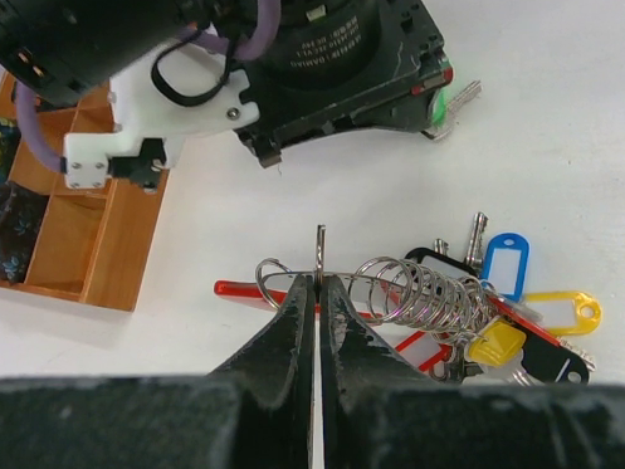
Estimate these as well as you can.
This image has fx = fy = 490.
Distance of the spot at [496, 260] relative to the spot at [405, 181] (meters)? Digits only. 0.081
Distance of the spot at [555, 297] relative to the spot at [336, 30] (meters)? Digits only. 0.177
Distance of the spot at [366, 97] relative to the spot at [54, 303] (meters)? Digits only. 0.400
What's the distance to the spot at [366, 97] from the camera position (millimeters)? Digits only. 203
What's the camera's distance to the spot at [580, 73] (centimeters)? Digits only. 27.6
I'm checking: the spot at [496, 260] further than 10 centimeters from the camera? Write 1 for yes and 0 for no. 1
